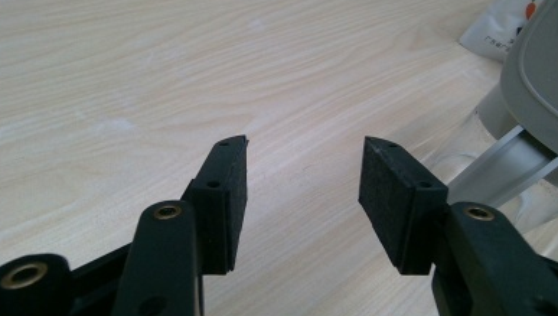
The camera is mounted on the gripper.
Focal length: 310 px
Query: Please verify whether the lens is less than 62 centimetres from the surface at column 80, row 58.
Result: Yes.
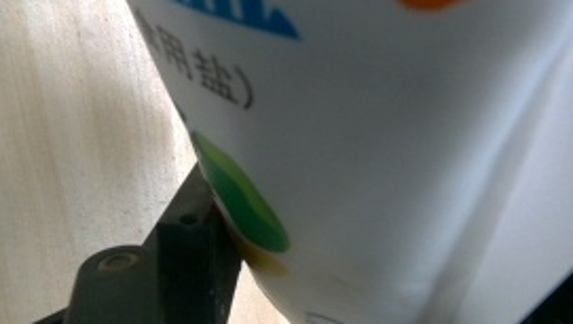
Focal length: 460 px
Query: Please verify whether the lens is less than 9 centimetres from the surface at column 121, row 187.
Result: No.
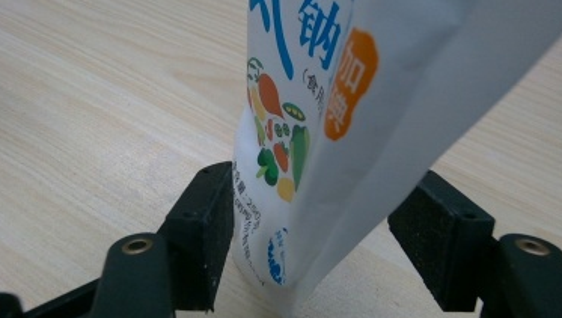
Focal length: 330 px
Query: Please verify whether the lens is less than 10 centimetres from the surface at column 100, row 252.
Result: No.
